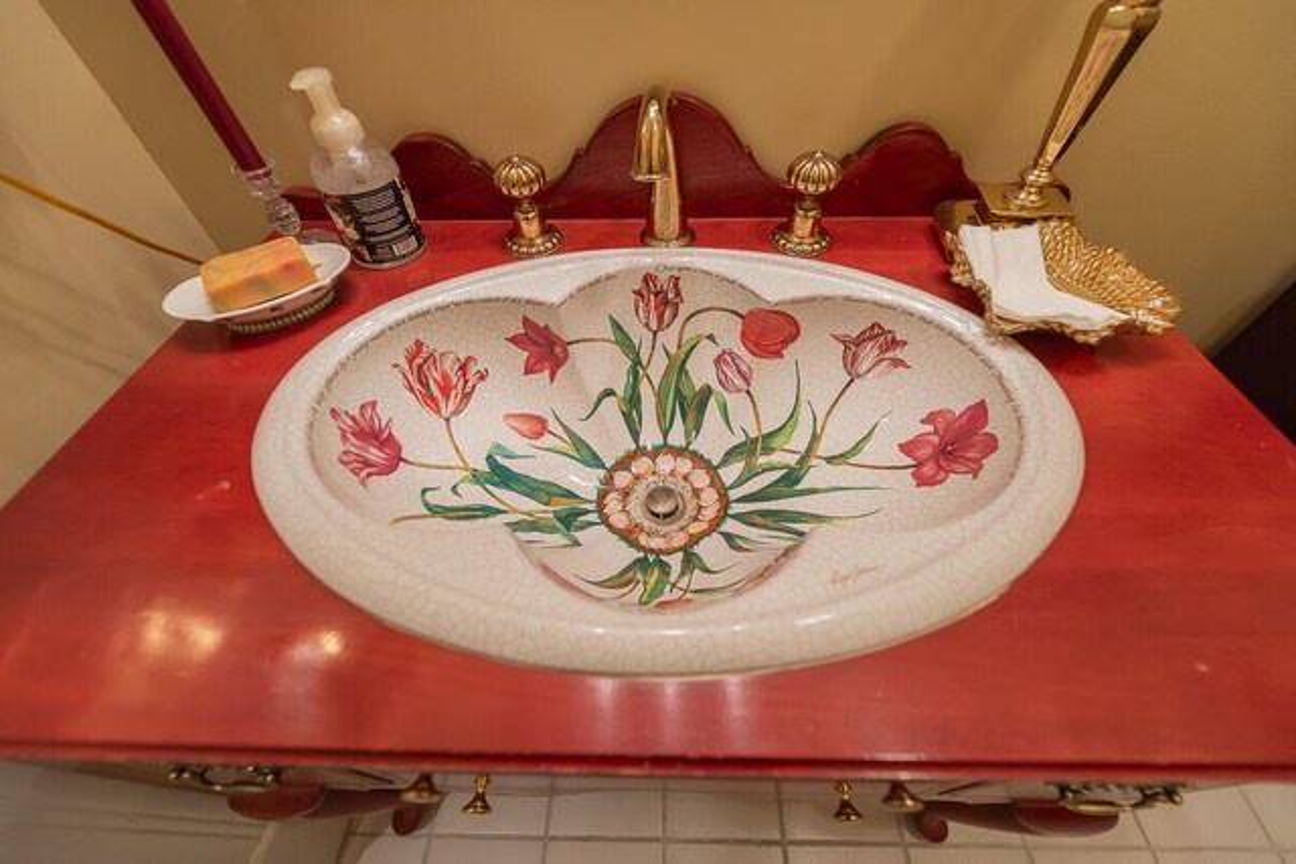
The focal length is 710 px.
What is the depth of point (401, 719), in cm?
32.3
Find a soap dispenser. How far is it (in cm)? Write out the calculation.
Location: (359, 181)
Edge pixels: (304, 69), (399, 264)
Size in the image = √((399 − 304)² + (264 − 69)²) = 217 px
Real size ≈ 15.4 cm
Distance = focal length × real size ÷ size in the image = 710 × 15.4 ÷ 217 = 50.4 cm
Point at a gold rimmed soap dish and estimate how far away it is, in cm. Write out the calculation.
Location: (1078, 282)
Edge pixels: (946, 255), (1179, 306)
Size in the image = √((1179 − 946)² + (306 − 255)²) = 239 px
Real size ≈ 15.4 cm
Distance = focal length × real size ÷ size in the image = 710 × 15.4 ÷ 239 = 45.7 cm
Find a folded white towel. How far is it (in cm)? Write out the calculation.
Location: (1027, 280)
Edge pixels: (958, 229), (1100, 328)
Size in the image = √((1100 − 958)² + (328 − 229)²) = 173 px
Real size ≈ 11.3 cm
Distance = focal length × real size ÷ size in the image = 710 × 11.3 ÷ 173 = 46.4 cm
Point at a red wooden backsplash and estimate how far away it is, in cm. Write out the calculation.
Location: (701, 173)
Edge pixels: (288, 191), (962, 173)
Size in the image = √((962 − 288)² + (191 − 173)²) = 674 px
Real size ≈ 52.4 cm
Distance = focal length × real size ÷ size in the image = 710 × 52.4 ÷ 674 = 55.2 cm
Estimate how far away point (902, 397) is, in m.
0.484
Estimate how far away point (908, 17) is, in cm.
47.8
